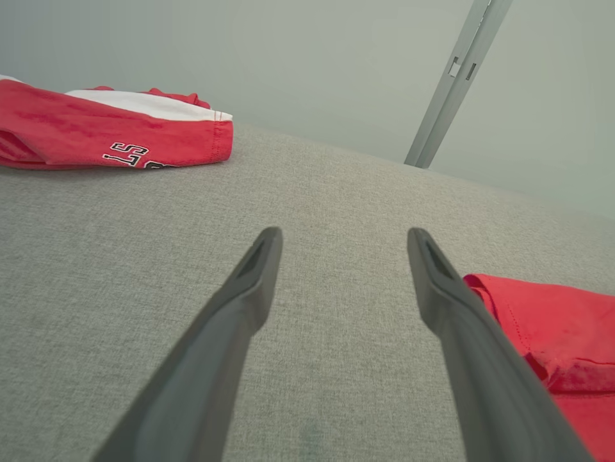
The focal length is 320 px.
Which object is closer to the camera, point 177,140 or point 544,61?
point 177,140

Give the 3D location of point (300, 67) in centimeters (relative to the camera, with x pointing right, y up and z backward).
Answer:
(-1.4, 32.7, -61.9)

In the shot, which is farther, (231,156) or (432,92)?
(432,92)

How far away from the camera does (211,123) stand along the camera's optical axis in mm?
310

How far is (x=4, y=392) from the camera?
14.8 cm

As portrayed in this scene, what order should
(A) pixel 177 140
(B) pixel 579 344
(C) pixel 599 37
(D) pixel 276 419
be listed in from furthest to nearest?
(C) pixel 599 37 → (A) pixel 177 140 → (B) pixel 579 344 → (D) pixel 276 419

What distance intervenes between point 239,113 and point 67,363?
2.021 feet

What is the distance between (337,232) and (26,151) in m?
0.245

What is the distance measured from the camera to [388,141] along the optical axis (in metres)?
0.706

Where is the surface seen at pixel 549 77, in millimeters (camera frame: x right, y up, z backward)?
(503, 320, -590)

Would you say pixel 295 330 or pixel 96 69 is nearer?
pixel 295 330

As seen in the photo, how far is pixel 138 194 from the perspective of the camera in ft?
0.850

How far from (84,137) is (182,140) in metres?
0.075

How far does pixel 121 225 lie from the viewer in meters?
0.231

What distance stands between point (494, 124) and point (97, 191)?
749mm

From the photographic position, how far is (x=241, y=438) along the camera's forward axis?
0.505ft

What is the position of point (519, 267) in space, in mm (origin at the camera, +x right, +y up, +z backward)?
(205, -36, -288)

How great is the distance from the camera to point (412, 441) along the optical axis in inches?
6.51

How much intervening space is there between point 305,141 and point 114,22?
464 mm

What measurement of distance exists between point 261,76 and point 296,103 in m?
0.089

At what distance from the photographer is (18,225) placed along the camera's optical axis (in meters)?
0.214

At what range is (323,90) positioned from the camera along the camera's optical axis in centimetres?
64.6

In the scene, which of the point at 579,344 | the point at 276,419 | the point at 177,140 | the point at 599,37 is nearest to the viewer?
the point at 276,419
